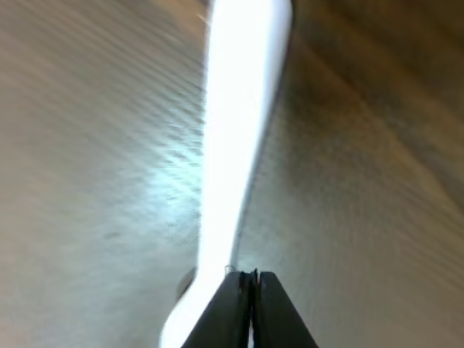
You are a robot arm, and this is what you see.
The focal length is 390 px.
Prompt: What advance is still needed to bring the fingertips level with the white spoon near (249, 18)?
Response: 5.1cm.

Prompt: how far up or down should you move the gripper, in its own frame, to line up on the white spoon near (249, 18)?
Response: Up by 5.7cm.

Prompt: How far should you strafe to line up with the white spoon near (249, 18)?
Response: Right by 0.2cm.

